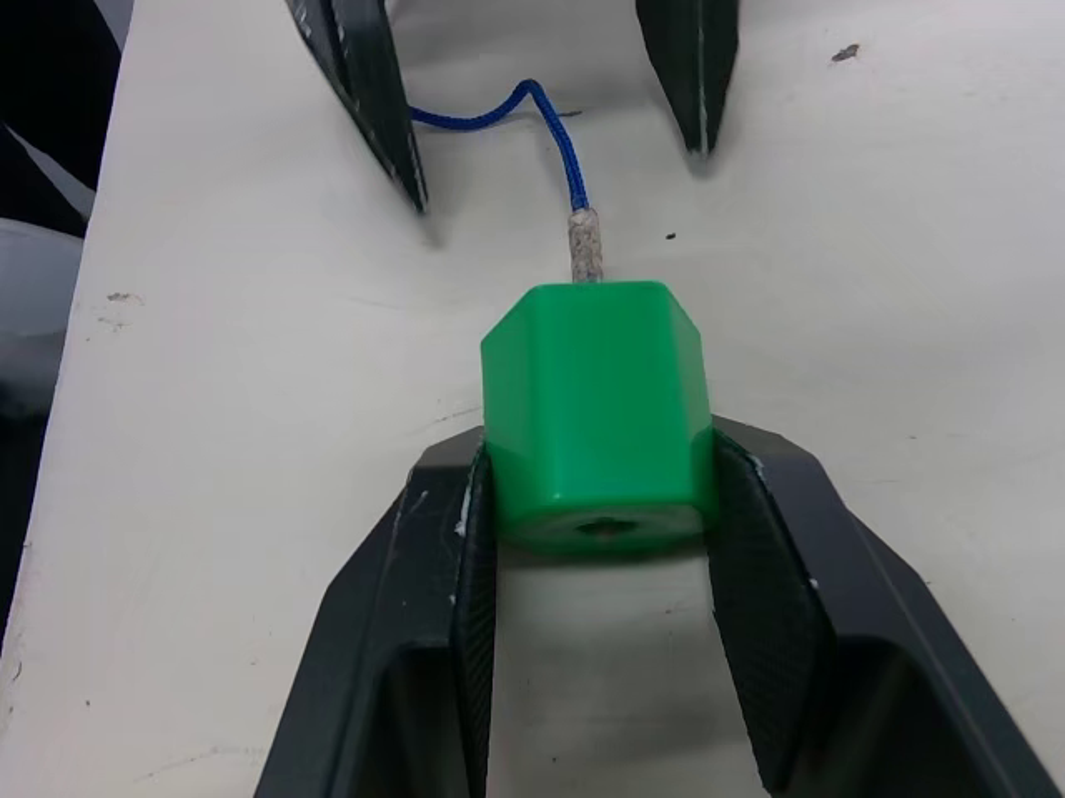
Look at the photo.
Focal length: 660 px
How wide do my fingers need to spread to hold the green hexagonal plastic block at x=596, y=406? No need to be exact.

3 centimeters

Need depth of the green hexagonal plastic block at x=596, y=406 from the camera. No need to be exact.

8 centimeters

